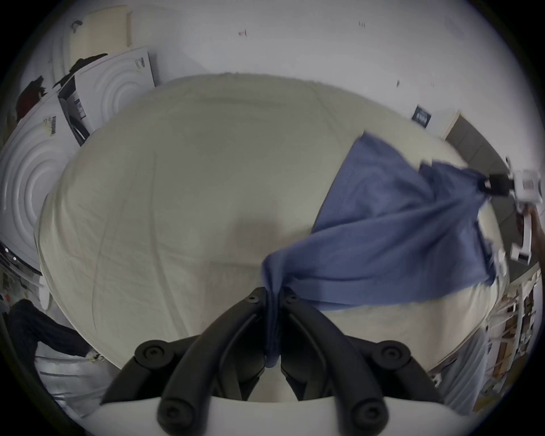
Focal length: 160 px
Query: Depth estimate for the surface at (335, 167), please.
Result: roughly 27 centimetres
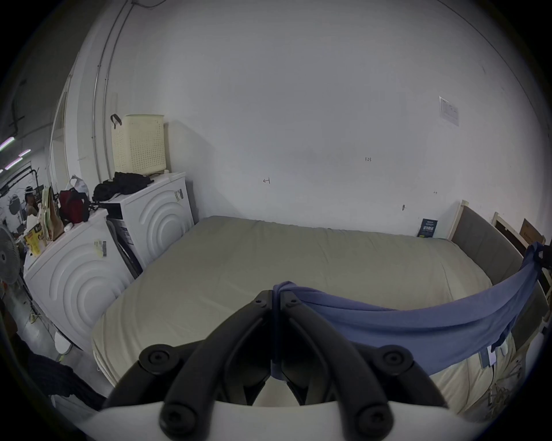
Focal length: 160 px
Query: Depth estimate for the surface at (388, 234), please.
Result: roughly 96 centimetres
